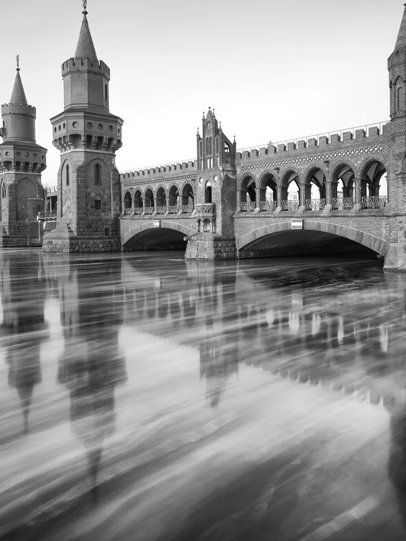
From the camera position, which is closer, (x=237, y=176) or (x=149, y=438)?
(x=149, y=438)

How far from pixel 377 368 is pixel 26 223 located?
53274 millimetres

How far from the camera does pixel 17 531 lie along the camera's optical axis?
3048mm

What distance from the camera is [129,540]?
9.77 ft

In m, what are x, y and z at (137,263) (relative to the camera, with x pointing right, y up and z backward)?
(-3.74, 0.42, -26.49)

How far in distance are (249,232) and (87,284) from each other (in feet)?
45.1

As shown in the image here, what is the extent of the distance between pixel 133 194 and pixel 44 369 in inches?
1352

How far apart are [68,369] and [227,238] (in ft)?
75.8

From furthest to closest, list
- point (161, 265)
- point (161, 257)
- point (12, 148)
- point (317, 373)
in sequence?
point (12, 148) → point (161, 257) → point (161, 265) → point (317, 373)

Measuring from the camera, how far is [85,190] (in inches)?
1531

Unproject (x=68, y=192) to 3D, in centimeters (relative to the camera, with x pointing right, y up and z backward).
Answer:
(-1145, 665, -3927)

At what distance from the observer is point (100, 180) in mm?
39541

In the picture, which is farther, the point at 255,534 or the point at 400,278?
the point at 400,278

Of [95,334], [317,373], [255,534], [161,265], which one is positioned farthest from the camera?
[161,265]

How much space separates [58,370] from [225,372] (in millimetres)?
2283

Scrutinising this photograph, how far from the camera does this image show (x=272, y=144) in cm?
2815

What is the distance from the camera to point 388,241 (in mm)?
20914

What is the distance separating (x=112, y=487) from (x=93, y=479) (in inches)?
8.1

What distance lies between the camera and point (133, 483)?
3595 mm

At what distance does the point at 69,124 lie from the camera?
37613 mm

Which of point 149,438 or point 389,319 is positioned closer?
point 149,438

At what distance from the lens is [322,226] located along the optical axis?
23.5m

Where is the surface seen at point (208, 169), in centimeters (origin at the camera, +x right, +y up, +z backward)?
(34, 655, -2982)
